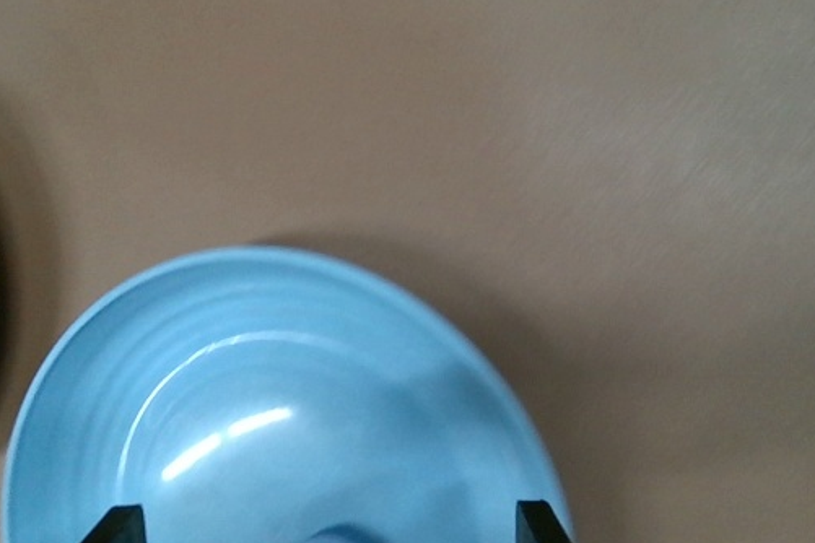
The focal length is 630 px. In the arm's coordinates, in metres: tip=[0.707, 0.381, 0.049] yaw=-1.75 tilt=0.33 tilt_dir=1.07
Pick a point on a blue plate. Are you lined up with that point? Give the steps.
Blue plate: pixel (326, 457)
Where the gripper would land: (383, 461)
Offset right in the picture ~ -0.020 m
Offset up in the picture ~ -0.001 m
Picture right, in the arm's axes = (cos(yaw), sin(yaw)) = (cos(-1.75), sin(-1.75)) = (-0.178, -0.984)
Picture up, in the arm's axes = (-sin(yaw), cos(yaw)) = (0.984, -0.178)
Move = offset right * picture right + offset up * picture up = -0.020 * (-0.178, -0.984) + (-0.001) * (0.984, -0.178) = (0.003, 0.020) m
Target = tip + move = (0.707, 0.381) + (0.003, 0.020) = (0.710, 0.401) m
Distance to move = sqrt(0.003**2 + 0.020**2) = 0.02022 m
Lined up (within 0.02 m)? 0.02022 >= 0.02, so no
